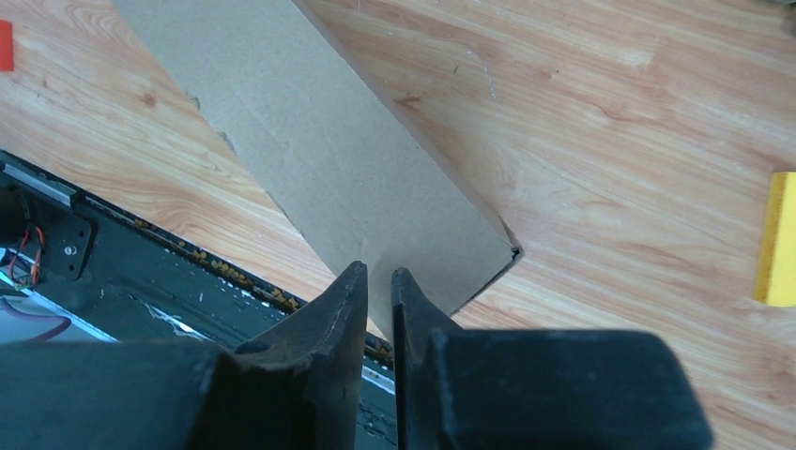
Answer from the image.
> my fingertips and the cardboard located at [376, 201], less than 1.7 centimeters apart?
nope
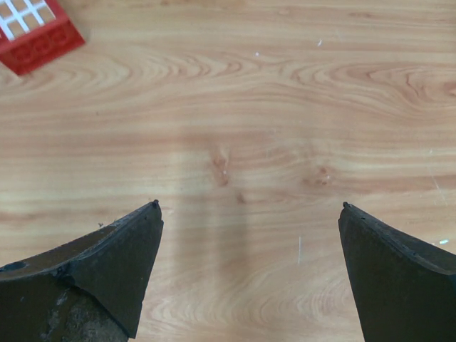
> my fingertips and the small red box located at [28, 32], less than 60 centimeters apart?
yep
